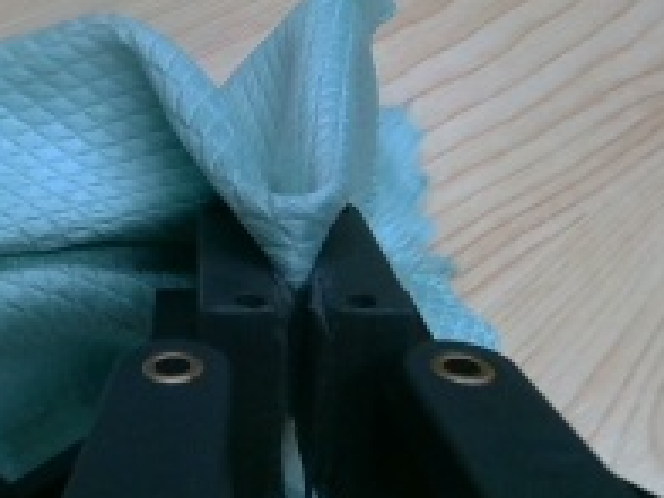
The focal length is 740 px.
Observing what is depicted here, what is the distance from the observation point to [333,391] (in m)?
0.080

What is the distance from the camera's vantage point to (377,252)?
0.312 feet

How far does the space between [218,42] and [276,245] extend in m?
0.109

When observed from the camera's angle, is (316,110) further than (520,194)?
No

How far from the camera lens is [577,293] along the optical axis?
0.561 ft

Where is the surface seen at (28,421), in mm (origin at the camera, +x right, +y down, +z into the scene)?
(-46, 27, 107)

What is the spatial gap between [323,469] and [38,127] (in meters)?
0.059

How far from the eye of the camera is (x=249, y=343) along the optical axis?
79 millimetres

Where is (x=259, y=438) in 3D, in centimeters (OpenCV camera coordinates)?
(-0.8, 2.0, 7.8)

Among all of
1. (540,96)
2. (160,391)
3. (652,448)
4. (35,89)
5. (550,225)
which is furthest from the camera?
(540,96)

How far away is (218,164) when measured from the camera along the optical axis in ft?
0.304

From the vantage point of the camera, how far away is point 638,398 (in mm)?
161

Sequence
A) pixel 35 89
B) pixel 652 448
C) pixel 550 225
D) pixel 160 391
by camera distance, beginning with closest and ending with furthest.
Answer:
pixel 160 391 → pixel 35 89 → pixel 652 448 → pixel 550 225

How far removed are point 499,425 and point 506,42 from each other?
6.38 inches

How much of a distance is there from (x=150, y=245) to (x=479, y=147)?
10.2cm

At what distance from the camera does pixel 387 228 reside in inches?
6.45

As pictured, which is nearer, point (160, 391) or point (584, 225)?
point (160, 391)

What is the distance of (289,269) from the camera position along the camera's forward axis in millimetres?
93

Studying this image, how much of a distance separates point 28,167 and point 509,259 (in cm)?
11.1

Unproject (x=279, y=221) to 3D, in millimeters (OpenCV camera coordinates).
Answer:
(-7, -3, 92)

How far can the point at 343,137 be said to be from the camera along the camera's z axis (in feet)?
0.339

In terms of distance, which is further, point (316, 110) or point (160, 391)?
point (316, 110)

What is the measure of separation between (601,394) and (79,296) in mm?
109
